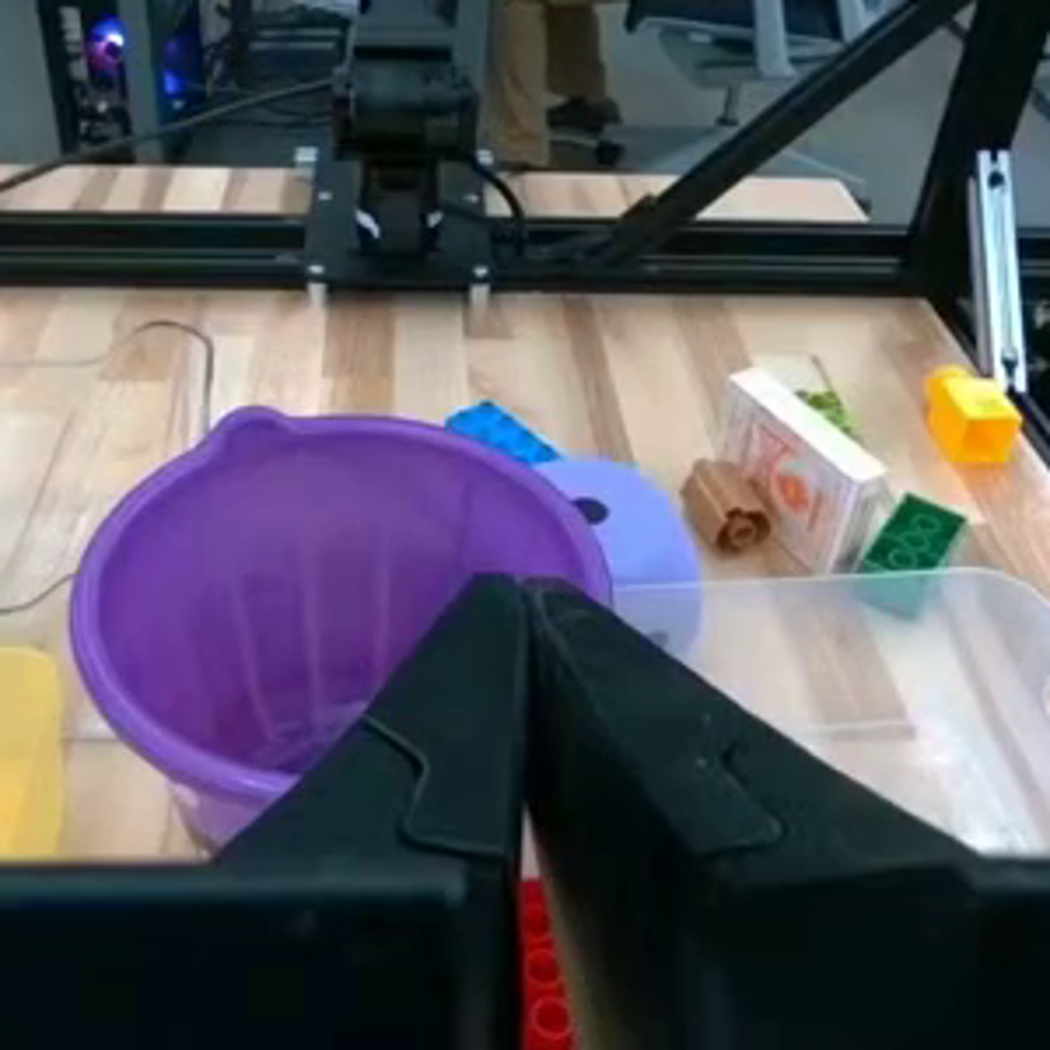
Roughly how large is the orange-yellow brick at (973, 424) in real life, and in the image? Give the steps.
Real span ≈ 5.0 cm
Edge pixels: (973, 376), (973, 463)
Span in pixels = 463 - 376 = 87 px
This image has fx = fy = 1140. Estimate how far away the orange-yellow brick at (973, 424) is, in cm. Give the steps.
Depth = focal length × real span / span in pixels = 1140 × 5.0 / 87 = 65.5 cm
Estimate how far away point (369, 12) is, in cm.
69.4
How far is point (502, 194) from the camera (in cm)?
78.5
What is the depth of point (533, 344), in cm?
71.3
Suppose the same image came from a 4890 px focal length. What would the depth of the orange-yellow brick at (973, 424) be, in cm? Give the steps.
Depth = focal length × real span / span in pixels = 4890 × 5.0 / 87 = 281.0 cm
